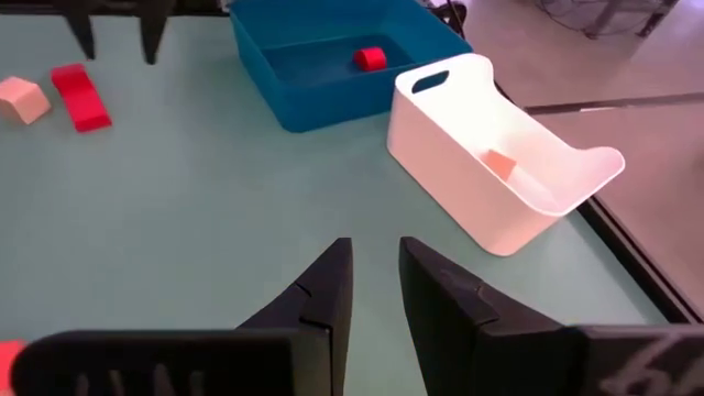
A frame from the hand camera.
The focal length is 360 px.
- greater camera distance (the spot at pixel (557,142), the spot at pixel (594,46)): spot at pixel (594,46)
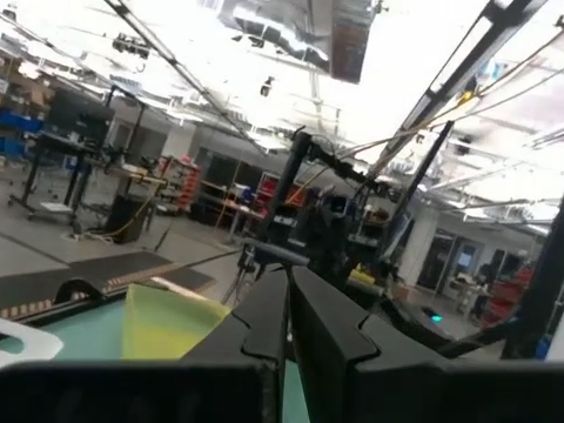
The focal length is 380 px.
- greater camera distance (the spot at pixel (173,316), the spot at pixel (482,35)): spot at pixel (482,35)
